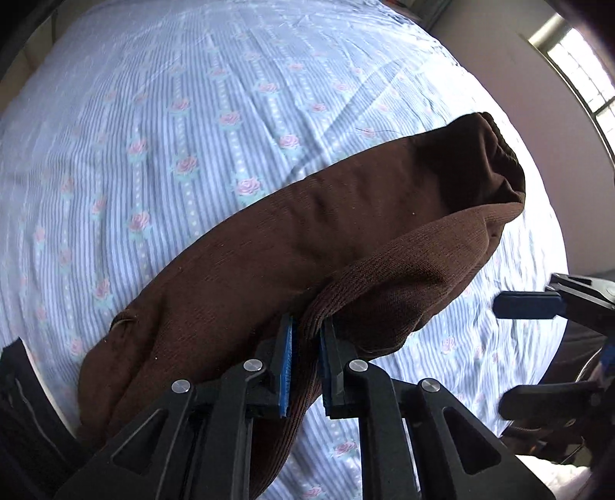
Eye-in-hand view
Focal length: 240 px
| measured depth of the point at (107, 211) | 155mm |
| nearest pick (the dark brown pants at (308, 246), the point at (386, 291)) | the point at (386, 291) |
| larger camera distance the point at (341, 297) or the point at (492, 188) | the point at (492, 188) |
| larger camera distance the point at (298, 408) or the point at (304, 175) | the point at (304, 175) |
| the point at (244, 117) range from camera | 201mm |
